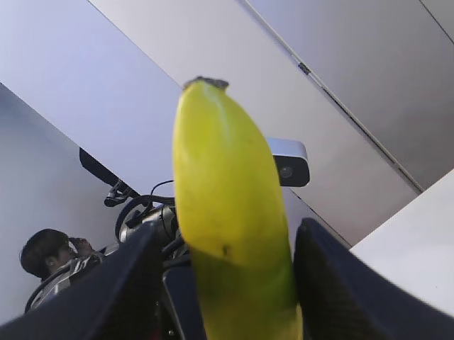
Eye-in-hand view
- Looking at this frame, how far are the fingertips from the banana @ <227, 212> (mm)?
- Around 23 mm, I'd say.
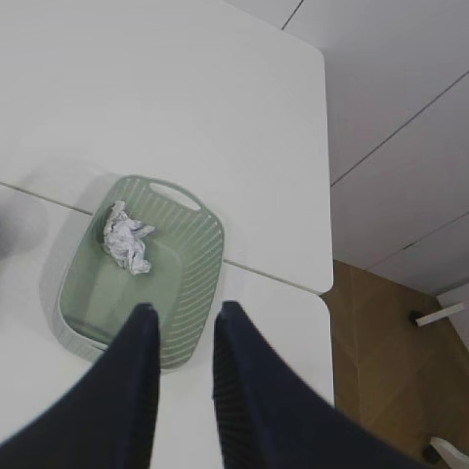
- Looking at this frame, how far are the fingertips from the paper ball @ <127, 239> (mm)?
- Around 442 mm, I'd say.
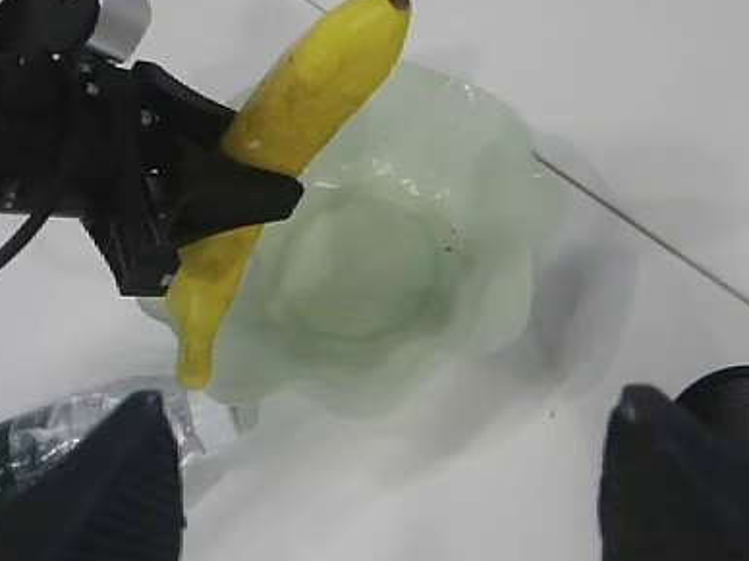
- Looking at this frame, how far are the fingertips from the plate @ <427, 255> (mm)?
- Around 412 mm, I'd say.
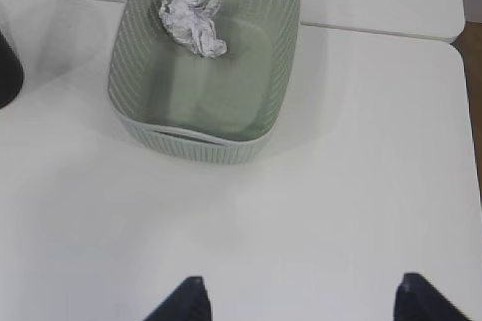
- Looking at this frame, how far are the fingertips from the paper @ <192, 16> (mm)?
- Around 431 mm, I'd say.
